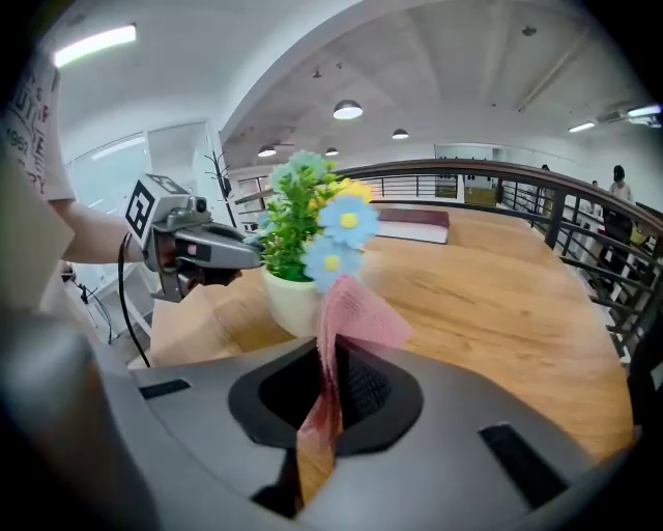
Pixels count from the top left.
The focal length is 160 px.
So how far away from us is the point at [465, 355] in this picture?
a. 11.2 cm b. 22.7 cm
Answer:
a
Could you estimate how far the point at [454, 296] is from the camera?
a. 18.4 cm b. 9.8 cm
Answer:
a
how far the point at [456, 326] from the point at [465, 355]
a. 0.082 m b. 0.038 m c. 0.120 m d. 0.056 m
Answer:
b
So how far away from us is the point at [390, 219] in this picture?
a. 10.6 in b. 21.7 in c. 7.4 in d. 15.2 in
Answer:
d
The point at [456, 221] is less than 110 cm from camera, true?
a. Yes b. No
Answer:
a
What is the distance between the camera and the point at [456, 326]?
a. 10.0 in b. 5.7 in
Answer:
b
